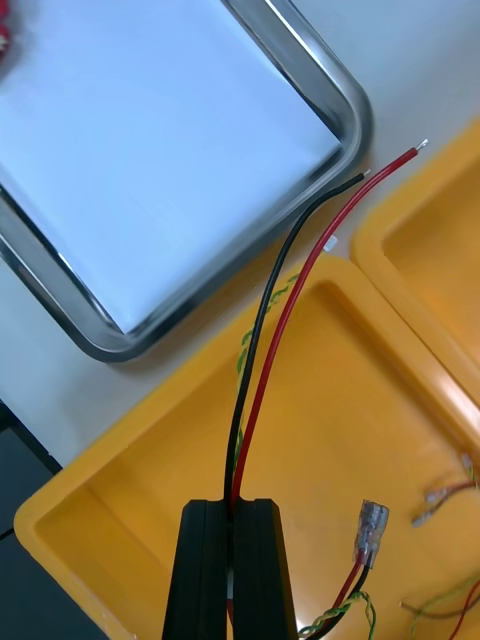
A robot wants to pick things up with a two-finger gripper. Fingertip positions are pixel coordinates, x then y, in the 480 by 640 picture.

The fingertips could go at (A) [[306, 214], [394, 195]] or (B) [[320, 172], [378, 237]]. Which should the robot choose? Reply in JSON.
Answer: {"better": "B", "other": "slips"}

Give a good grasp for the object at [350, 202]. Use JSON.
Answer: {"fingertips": [[332, 190], [363, 222]]}

